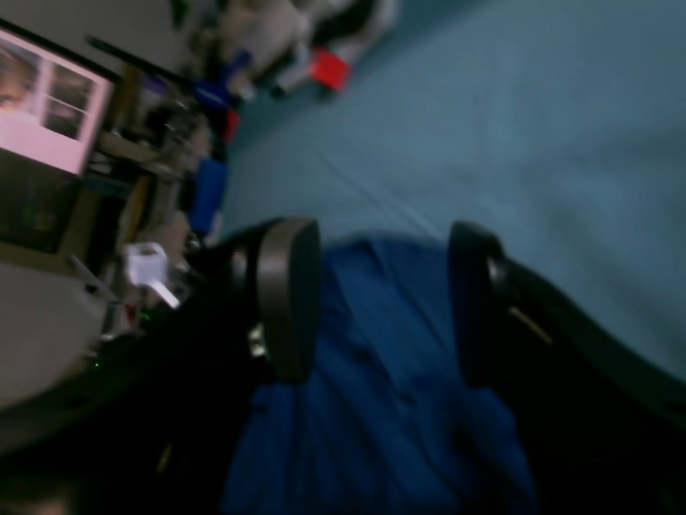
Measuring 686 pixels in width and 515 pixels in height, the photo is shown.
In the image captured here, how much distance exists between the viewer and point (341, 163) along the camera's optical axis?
1.279 ft

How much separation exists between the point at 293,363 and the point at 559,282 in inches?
6.16

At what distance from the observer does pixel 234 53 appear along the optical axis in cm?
76.2

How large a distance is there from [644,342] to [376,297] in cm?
17.2

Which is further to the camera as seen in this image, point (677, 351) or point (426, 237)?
point (426, 237)

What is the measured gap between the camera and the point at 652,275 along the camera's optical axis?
0.159 m

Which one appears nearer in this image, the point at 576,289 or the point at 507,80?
the point at 576,289

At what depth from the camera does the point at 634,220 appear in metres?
0.170

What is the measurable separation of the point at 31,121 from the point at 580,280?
92.6 cm

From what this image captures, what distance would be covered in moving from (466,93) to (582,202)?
0.132 metres

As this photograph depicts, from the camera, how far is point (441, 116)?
29.4 centimetres

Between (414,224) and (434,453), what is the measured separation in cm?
15.1

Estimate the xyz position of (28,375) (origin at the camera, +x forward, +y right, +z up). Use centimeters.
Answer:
(156.3, -115.7, -43.6)

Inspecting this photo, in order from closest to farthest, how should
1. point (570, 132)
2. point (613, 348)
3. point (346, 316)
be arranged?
1. point (613, 348)
2. point (570, 132)
3. point (346, 316)

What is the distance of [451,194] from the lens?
265mm

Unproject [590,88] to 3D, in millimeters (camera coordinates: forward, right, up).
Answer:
(205, 138, 94)

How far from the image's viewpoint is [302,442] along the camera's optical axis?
1.040ft

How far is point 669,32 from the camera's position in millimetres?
179

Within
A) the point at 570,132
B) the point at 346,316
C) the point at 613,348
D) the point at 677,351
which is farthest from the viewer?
the point at 346,316

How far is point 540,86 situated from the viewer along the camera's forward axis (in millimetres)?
231

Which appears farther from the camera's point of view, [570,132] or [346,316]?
[346,316]

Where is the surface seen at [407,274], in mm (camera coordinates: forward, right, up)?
(275, 47, -12)

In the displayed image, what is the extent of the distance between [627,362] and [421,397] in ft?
0.639
